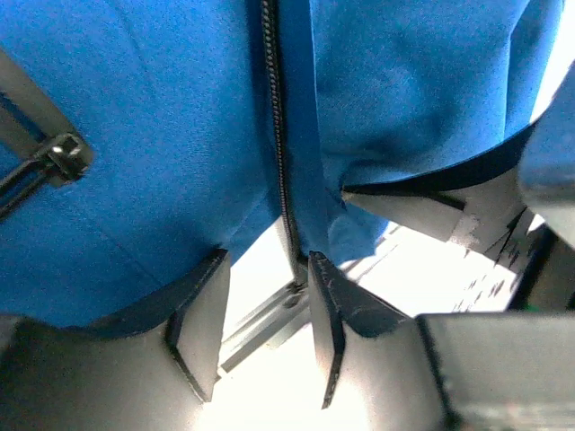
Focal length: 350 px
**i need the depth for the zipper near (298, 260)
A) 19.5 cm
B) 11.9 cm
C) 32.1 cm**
A

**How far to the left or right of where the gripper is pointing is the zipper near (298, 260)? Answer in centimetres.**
Right 1.5 cm

